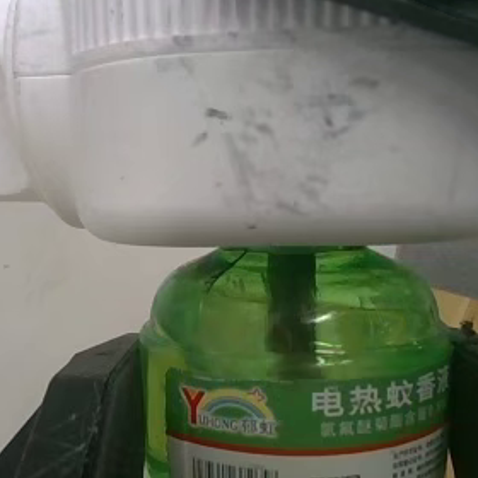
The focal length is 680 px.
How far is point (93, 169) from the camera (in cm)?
7.6
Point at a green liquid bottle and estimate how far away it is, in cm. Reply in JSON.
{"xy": [294, 402], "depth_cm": 7.8}
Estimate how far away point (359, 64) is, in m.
0.061
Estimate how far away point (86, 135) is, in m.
0.075
